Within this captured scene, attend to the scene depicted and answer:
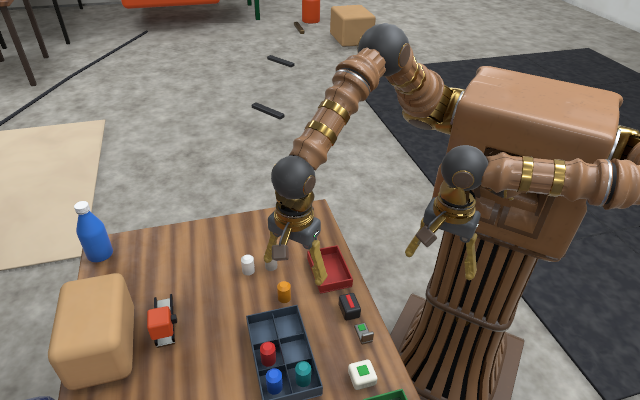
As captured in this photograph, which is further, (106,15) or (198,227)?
(106,15)

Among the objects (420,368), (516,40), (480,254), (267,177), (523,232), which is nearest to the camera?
(523,232)

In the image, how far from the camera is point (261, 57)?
13.991 ft

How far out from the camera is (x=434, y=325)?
4.711 feet

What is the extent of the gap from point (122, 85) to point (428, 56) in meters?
2.758

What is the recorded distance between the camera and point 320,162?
75.1 cm

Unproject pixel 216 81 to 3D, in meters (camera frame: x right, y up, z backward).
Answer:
(-0.867, 0.992, -3.834)

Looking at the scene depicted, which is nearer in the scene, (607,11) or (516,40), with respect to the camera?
(516,40)

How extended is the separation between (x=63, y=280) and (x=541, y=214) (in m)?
2.033

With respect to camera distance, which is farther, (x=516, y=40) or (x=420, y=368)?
(x=516, y=40)

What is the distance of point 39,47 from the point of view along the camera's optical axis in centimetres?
433.9

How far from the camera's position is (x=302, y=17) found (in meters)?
5.067

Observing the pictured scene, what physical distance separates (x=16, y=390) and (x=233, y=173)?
1.530m

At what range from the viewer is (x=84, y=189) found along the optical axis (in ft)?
8.625

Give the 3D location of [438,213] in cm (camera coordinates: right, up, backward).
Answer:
(19.8, -2.3, -76.7)

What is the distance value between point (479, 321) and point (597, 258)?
4.345ft

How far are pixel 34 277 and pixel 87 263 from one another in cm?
119.5

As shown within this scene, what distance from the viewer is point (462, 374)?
1.457 m

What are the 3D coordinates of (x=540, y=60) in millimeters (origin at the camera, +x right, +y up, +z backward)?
(2075, 1313, -4308)

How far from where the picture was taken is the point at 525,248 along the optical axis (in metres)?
1.100

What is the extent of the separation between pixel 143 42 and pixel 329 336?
430.4 centimetres

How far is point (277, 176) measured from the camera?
0.724 metres

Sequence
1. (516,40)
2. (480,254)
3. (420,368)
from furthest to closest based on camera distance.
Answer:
(516,40) → (420,368) → (480,254)
